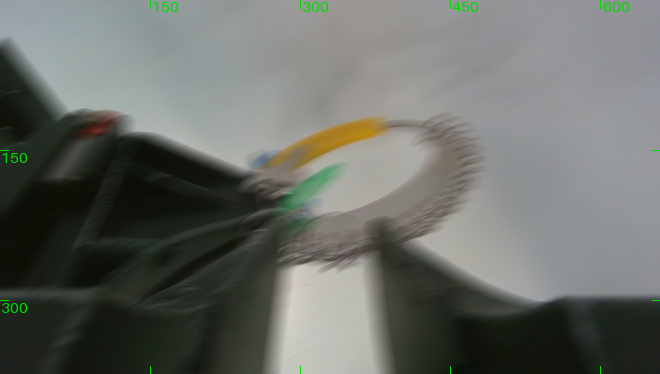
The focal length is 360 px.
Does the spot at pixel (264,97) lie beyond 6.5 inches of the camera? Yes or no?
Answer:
yes
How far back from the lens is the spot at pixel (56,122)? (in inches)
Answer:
About 5.1 inches from the camera.
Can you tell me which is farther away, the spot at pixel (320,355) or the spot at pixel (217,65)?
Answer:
It's the spot at pixel (320,355).
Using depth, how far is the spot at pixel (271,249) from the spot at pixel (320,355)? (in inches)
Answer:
The distance is about 9.6 inches.
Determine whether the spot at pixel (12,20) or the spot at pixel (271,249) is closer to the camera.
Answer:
The spot at pixel (271,249) sits closer.
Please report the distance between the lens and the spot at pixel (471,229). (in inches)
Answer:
About 11.7 inches.
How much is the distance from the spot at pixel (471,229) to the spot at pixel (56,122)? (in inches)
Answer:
The distance is about 11.0 inches.
